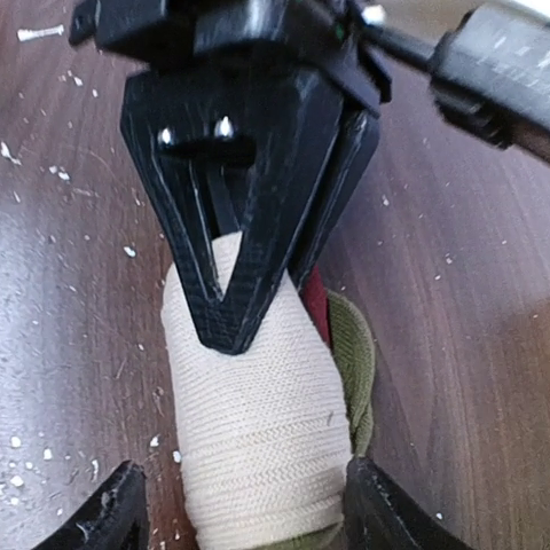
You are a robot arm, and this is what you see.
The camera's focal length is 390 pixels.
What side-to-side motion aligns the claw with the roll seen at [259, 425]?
I'd say 0.3 centimetres to the right.
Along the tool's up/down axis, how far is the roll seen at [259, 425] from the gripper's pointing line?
Go 0.9 centimetres up.
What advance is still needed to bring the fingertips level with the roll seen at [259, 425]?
It's 1.2 centimetres.
